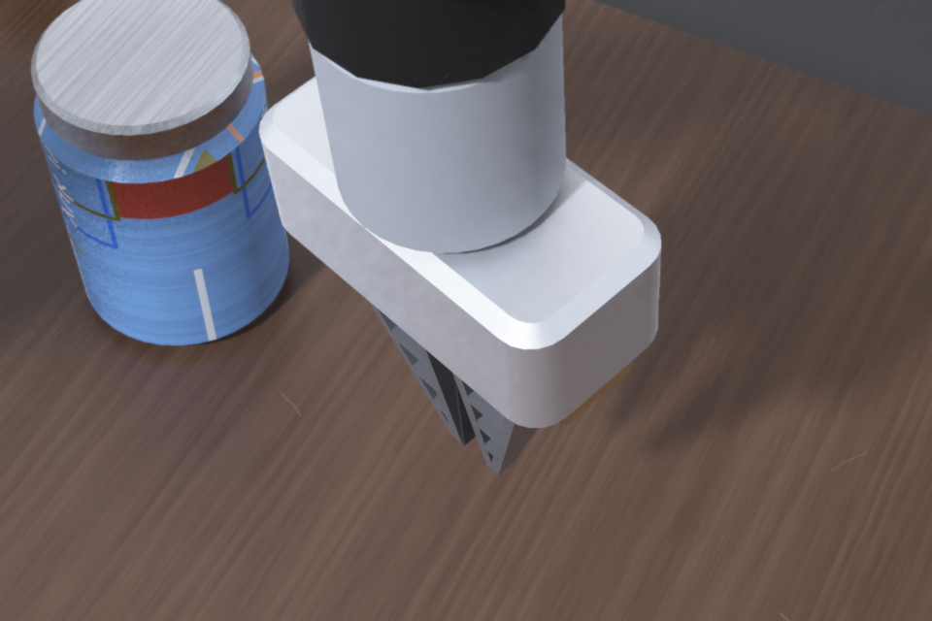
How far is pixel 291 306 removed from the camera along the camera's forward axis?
1.949 ft

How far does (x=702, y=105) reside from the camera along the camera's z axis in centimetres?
65.3

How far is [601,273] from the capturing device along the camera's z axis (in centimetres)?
34.8

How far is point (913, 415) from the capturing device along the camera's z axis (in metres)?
0.563

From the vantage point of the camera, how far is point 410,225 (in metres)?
0.344

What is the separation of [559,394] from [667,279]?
0.248 m

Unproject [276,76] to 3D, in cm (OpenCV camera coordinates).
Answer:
(-7.5, -9.3, 66.5)

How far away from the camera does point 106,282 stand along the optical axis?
0.559 metres

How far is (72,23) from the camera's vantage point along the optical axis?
52.5 centimetres

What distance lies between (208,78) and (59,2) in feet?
0.691

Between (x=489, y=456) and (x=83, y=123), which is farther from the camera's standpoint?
(x=83, y=123)

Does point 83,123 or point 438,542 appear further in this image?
point 438,542

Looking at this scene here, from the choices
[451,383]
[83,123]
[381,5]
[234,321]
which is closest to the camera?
[381,5]

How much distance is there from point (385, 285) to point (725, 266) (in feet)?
0.833

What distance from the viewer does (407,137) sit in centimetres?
32.1

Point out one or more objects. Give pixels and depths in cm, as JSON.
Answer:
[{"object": "jar", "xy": [161, 165], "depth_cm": 51.1}]

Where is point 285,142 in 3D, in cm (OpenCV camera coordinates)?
(-4.0, -3.8, 37.6)
